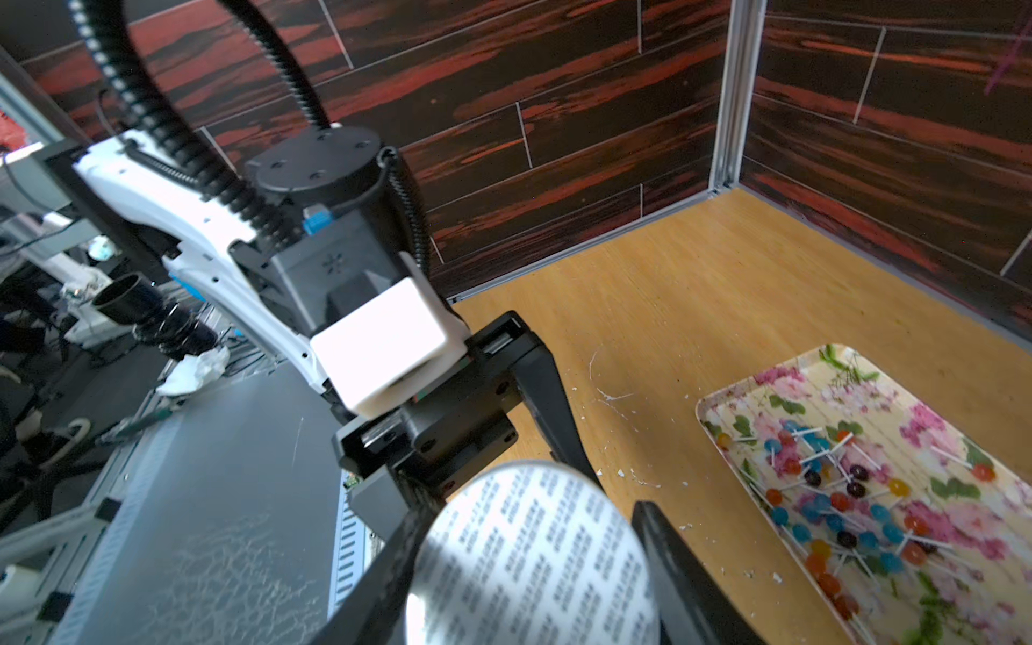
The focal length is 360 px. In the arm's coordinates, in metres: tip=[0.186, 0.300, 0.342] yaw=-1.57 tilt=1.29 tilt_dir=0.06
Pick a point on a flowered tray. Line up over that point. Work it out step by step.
Flowered tray: pixel (904, 522)
Where the gripper would land: (525, 525)
Offset right in the picture ≈ 0.288 m
Offset up in the picture ≈ 0.090 m
Picture right, in the arm's axes = (cos(yaw), sin(yaw)) = (cos(-1.57), sin(-1.57)) = (0.001, -1.000)
Picture up, in the arm's axes = (-sin(yaw), cos(yaw)) = (1.000, 0.001)
Move = offset right × picture right + offset up × picture up = 0.288 × (0.001, -1.000) + 0.090 × (1.000, 0.001) = (0.090, -0.288) m
New position = tip + move = (0.186, 0.300) + (0.090, -0.288) = (0.276, 0.012) m
Distance to move = √(0.090² + (-0.288)²) = 0.302 m
Lined up already (within 0.02 m)? 0.302 ≥ 0.02, so no
